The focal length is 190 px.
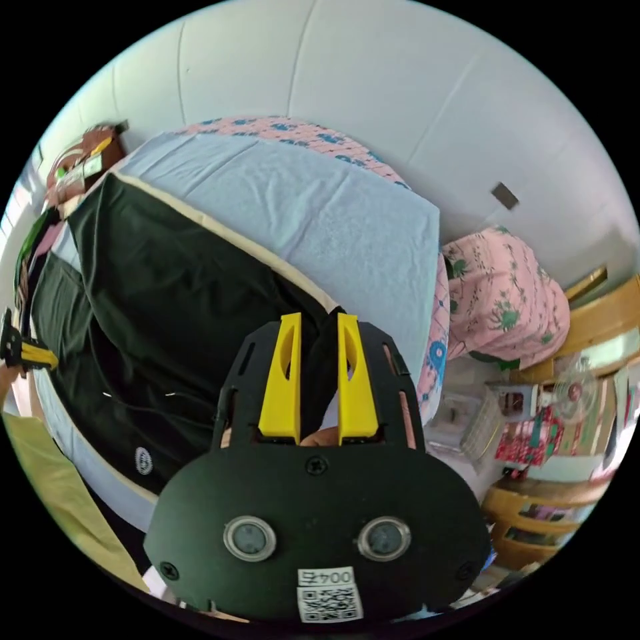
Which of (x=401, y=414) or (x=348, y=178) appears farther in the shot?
(x=348, y=178)

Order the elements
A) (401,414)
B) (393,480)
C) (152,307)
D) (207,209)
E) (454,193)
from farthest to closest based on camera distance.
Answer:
(454,193)
(207,209)
(152,307)
(401,414)
(393,480)

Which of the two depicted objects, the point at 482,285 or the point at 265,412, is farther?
the point at 482,285

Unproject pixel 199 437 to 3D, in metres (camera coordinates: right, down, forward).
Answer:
(-0.128, 0.123, 0.154)

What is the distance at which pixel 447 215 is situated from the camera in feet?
2.277

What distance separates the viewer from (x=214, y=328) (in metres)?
0.192

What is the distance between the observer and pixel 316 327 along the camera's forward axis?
21.1 centimetres

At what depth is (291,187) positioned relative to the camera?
0.303 m

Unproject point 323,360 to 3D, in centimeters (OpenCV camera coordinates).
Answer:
(0.6, 3.9, 19.7)

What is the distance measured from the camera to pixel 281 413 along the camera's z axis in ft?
0.210

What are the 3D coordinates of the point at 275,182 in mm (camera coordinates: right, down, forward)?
(-85, -279, 301)

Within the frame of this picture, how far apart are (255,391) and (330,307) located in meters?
0.161

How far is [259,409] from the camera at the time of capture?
2.57 inches

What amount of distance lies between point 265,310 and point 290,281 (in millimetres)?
48

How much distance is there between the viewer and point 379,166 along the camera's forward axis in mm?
399

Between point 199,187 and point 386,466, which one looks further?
point 199,187

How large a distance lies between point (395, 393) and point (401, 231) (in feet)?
1.153

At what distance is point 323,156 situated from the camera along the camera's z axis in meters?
0.360

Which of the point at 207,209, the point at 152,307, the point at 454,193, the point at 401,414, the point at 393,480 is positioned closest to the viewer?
the point at 393,480

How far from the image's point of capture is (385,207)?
33.2 cm

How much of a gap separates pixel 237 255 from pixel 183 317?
10.4cm

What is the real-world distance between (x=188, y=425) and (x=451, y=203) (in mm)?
1119

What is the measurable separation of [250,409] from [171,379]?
0.174m
